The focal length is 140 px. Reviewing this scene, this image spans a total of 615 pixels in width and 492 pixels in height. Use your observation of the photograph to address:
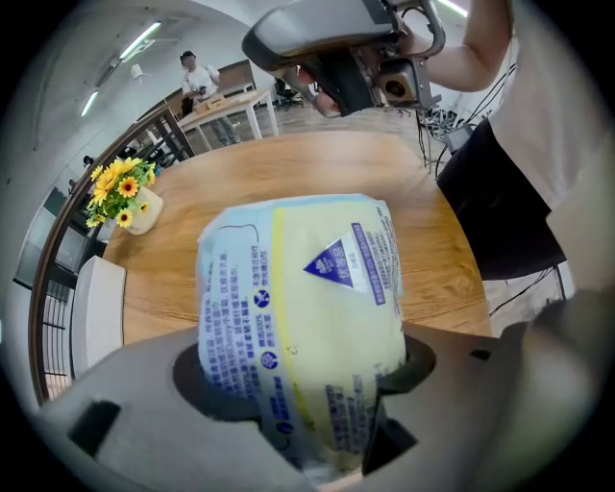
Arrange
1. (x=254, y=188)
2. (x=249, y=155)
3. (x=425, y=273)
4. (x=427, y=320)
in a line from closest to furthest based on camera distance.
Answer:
(x=427, y=320), (x=425, y=273), (x=254, y=188), (x=249, y=155)

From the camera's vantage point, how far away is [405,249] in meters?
0.178

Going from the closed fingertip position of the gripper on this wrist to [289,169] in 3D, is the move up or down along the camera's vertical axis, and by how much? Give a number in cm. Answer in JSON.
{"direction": "up", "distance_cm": 19.8}

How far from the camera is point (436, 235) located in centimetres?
18.6

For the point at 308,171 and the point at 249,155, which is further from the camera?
the point at 249,155

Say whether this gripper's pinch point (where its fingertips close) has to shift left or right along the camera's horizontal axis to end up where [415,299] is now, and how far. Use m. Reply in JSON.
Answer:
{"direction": "right", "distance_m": 0.124}

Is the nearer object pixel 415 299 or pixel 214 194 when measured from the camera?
pixel 415 299

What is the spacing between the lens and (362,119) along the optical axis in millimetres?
1646

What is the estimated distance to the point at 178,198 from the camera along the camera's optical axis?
0.247m

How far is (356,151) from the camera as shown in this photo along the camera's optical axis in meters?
0.288

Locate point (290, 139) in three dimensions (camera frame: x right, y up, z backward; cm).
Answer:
(-4.3, 27.0, -32.3)

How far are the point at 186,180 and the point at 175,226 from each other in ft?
0.487

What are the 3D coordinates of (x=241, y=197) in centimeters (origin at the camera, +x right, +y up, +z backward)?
(-11.3, 8.2, -23.0)

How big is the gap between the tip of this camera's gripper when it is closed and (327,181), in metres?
0.211

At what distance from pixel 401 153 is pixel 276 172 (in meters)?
0.313

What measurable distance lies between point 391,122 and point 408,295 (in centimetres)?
278.9

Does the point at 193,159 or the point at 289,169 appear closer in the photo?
the point at 289,169

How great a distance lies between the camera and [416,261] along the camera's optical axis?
169mm

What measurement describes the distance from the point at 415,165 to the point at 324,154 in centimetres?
21.8

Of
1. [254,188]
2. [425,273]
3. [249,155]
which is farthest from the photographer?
[249,155]

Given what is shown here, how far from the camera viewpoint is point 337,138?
1.045ft

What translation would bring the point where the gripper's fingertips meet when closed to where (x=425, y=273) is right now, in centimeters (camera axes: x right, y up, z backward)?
(14.9, 1.6, -5.1)

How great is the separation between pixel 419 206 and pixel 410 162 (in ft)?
0.491

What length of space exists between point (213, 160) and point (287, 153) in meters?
0.199

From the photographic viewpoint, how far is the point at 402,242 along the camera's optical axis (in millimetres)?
182

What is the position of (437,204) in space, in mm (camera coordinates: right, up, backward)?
(247, 78, -216)

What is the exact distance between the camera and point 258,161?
27.9 cm
